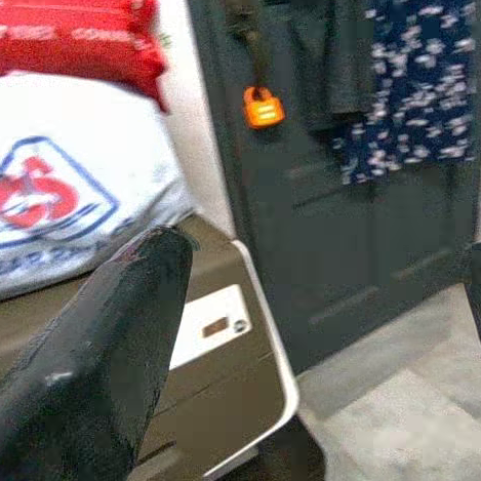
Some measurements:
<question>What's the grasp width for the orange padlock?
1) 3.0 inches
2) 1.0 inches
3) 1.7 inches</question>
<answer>1</answer>
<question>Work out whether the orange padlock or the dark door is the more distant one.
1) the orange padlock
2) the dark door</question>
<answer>2</answer>
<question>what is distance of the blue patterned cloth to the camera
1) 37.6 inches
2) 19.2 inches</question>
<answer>1</answer>
